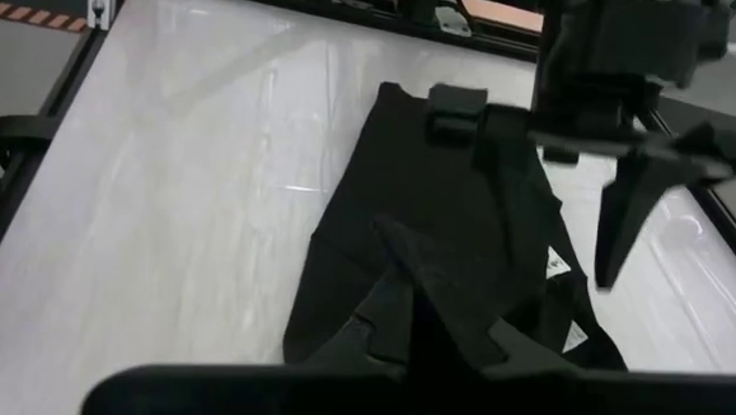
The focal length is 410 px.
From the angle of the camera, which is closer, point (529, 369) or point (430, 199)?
point (529, 369)

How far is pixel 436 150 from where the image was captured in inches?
16.97

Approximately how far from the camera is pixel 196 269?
0.972 feet

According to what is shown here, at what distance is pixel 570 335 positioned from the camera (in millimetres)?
333

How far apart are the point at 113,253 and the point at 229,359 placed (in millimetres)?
112

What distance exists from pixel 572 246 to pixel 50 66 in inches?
60.28

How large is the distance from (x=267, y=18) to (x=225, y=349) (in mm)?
408

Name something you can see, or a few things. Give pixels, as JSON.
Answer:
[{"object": "small white tag", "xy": [554, 265]}]

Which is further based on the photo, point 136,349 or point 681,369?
point 681,369

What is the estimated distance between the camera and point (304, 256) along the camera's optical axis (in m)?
0.326

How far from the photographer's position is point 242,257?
31.1 centimetres

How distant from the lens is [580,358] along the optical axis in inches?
12.78

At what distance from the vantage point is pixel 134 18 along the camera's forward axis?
444mm

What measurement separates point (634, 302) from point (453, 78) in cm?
33.8

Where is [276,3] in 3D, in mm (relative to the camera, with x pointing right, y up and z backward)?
(-118, 264, -532)

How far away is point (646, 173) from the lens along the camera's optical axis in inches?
8.36

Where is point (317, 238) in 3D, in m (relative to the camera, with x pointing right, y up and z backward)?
(-0.041, -0.025, -0.335)

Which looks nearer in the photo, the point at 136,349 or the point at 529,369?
the point at 529,369
